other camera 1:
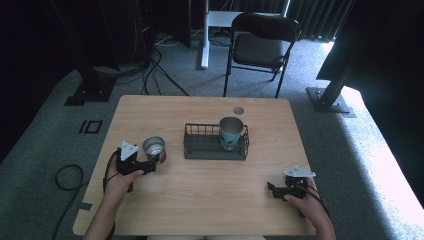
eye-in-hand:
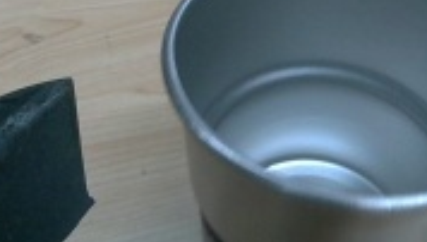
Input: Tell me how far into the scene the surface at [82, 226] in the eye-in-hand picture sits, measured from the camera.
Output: roughly 178 mm
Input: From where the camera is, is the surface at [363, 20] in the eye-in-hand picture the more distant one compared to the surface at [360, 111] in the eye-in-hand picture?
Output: no
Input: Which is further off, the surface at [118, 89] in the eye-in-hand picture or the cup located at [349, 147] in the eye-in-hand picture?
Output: the surface at [118, 89] in the eye-in-hand picture
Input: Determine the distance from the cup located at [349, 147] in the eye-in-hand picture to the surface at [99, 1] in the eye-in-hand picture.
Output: roughly 145 mm
